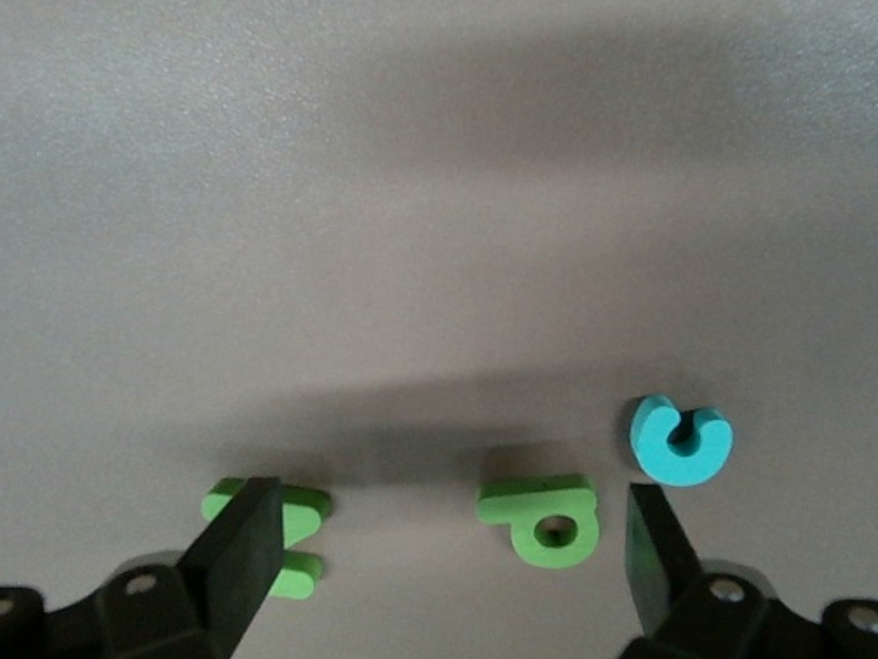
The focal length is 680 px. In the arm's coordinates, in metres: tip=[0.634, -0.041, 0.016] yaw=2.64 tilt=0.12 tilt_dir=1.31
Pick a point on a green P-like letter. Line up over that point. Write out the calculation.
Green P-like letter: pixel (547, 511)
Going straight down, the gripper lands at: (456, 478)
Offset right in the picture ≈ 0.025 m
Offset up in the picture ≈ -0.006 m
Picture right, in the arm's axes = (cos(yaw), sin(yaw)) = (cos(2.64), sin(2.64)) = (-0.877, 0.481)
Picture up, in the arm's axes = (-sin(yaw), cos(yaw)) = (-0.481, -0.877)
Move = offset right * picture right + offset up * picture up = 0.025 * (-0.877, 0.481) + (-0.006) * (-0.481, -0.877) = (-0.019, 0.017) m
New position = tip + move = (0.634, -0.041) + (-0.019, 0.017) = (0.615, -0.024) m
Length of the move = sqrt((-0.019)^2 + 0.017^2) = 0.025 m
Lined up before moving (within 0.02 m)? 0.025 >= 0.02, so no
